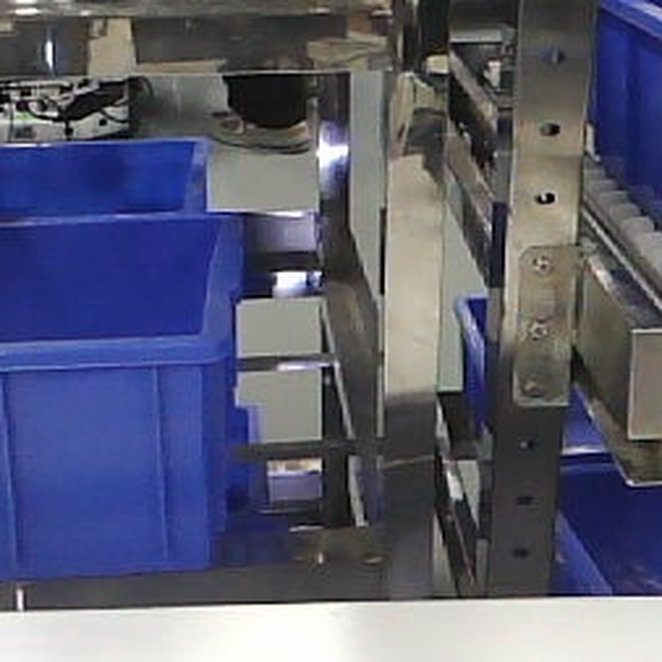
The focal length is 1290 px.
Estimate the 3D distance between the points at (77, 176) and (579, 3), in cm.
92.6
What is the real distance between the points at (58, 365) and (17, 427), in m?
0.056
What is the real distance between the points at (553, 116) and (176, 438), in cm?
33.0
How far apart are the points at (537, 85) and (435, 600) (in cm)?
32.7
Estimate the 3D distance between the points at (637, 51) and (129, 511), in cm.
52.0
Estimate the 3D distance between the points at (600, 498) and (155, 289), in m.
0.546
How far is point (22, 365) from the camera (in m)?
0.833
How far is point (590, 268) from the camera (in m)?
0.861
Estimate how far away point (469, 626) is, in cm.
78.3
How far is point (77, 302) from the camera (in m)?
1.170
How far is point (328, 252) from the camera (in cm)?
163.8
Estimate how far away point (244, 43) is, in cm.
75.8
